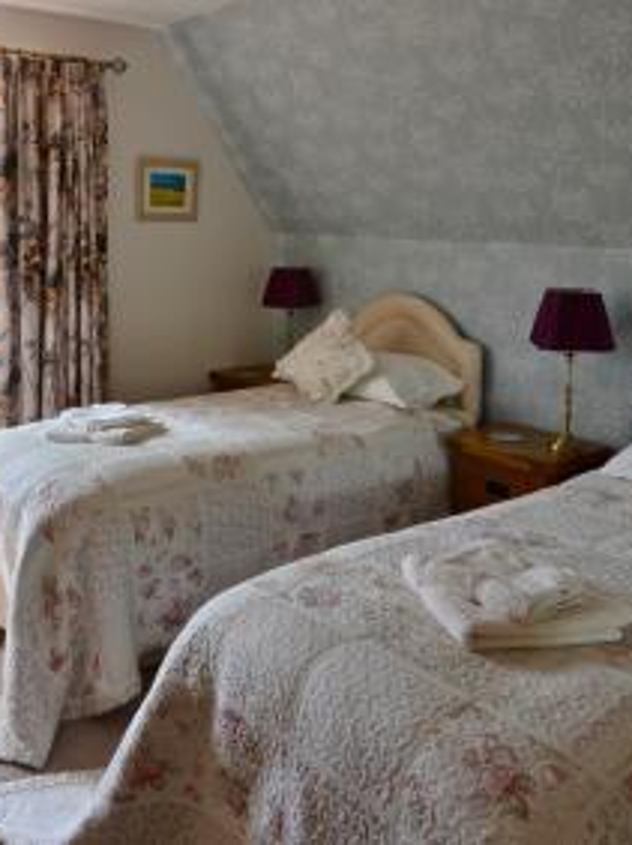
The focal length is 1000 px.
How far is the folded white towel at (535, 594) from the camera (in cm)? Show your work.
Edges: (479, 610), (582, 583)
Real size ≈ 21.6 cm
Size in pixels = √((582 - 479)² + (610 - 583)²) = 106 px
Distance from the camera = focal length × real size / size in pixels = 1000 × 21.6 / 106 = 203.8 cm
